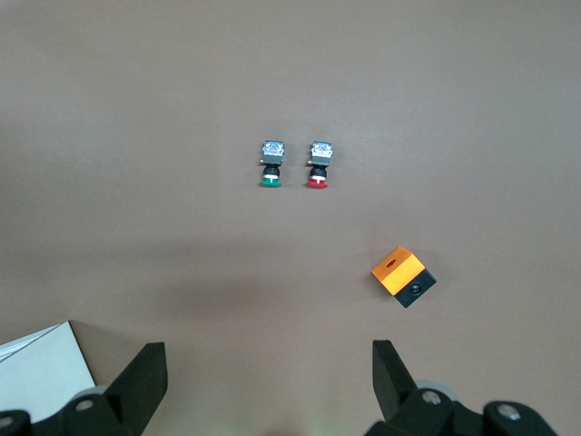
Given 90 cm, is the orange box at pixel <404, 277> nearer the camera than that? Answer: yes
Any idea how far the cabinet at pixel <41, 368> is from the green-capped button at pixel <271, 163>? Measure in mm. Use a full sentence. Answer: distance from the cabinet at pixel <41, 368> to the green-capped button at pixel <271, 163> is roughly 515 mm
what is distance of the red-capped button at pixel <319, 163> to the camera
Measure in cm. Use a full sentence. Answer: The camera is separated from the red-capped button at pixel <319, 163> by 61.7 cm.
